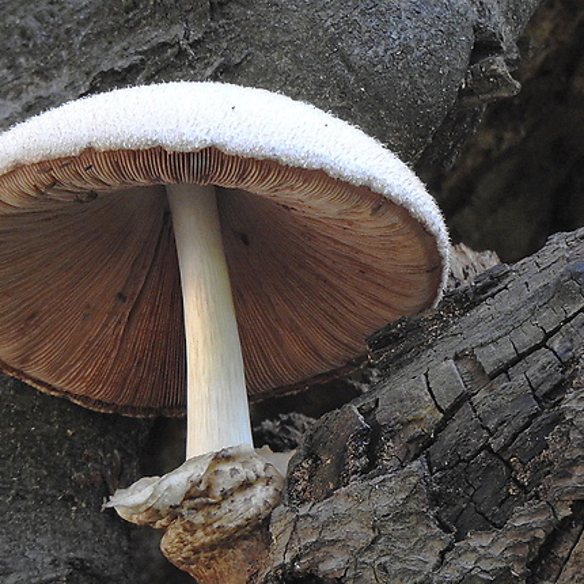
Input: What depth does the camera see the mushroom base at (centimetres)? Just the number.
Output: 27.5
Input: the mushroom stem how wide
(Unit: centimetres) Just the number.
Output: 1.4
